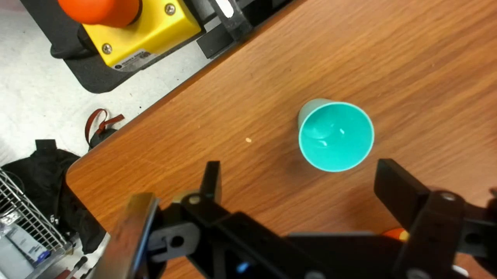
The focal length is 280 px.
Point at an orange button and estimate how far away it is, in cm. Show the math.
Location: (111, 12)
Edge pixels: (66, 13), (138, 13)
Apparent span = 138 - 66 = 72 px
Real span ~ 4.3 cm
Depth = focal length * real span / apparent span = 280 * 4.3 / 72 = 16.7 cm
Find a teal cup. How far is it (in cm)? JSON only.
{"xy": [335, 125], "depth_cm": 23.8}
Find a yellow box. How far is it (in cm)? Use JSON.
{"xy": [138, 42], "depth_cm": 20.4}
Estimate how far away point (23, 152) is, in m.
1.083
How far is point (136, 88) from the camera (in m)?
0.975
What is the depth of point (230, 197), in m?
0.284
